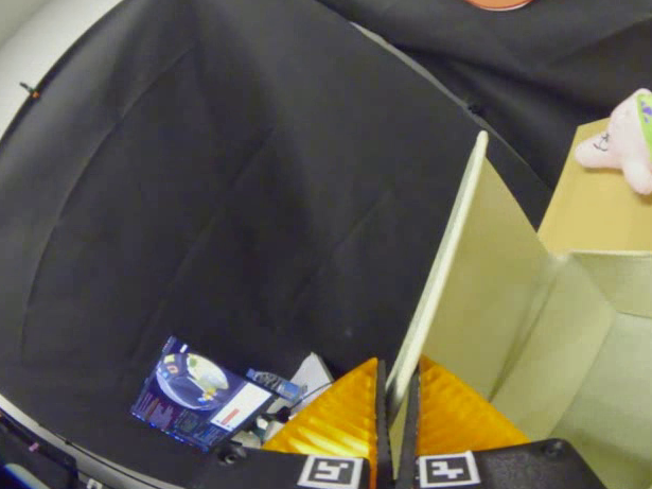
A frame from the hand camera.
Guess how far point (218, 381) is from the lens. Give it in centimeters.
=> 78.4 cm
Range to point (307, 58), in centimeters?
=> 75.0 cm
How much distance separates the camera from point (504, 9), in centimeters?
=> 45.7 cm
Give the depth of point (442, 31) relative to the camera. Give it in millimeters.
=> 606 mm
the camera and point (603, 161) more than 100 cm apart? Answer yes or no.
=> no
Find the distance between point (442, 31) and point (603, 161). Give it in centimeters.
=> 49.6 cm
